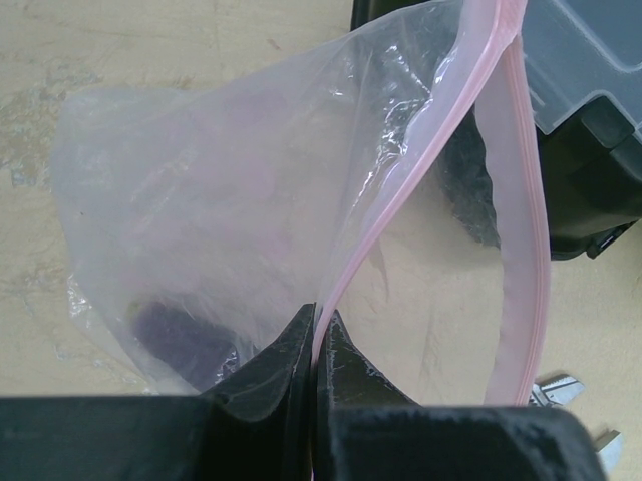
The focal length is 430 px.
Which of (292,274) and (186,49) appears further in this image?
(186,49)

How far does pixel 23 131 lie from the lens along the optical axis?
1.320ft

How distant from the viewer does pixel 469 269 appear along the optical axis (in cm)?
36.6

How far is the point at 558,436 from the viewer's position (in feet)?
0.10

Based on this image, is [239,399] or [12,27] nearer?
[239,399]

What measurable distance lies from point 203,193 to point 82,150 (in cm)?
11.9

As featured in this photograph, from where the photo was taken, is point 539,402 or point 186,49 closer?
point 539,402

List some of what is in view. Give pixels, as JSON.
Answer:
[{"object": "clear zip-top bag", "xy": [243, 200]}]

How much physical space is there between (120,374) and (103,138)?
0.683ft

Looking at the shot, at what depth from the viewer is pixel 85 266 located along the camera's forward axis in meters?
0.39

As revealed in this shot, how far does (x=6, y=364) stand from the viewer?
0.38 meters

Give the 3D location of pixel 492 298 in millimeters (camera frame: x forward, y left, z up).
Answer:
(362, -146, -49)

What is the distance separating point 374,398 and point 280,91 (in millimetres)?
344

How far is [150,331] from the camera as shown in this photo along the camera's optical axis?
1.220 ft

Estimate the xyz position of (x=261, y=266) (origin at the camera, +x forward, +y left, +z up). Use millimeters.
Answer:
(364, 49, -21)

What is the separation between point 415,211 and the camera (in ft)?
1.22

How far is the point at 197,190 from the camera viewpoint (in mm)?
381

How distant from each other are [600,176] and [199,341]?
0.31m
